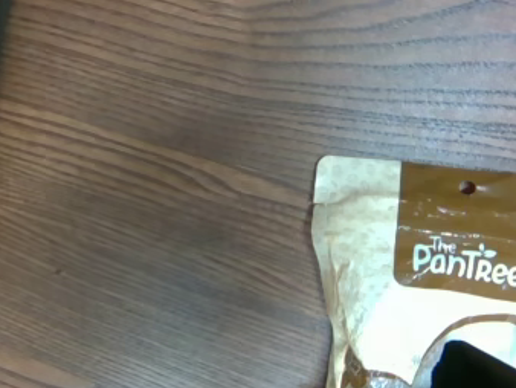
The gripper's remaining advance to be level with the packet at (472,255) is 13.6 cm.
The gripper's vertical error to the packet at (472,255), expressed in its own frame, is 6.7 cm down.
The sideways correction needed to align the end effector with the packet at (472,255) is 13.9 cm right.
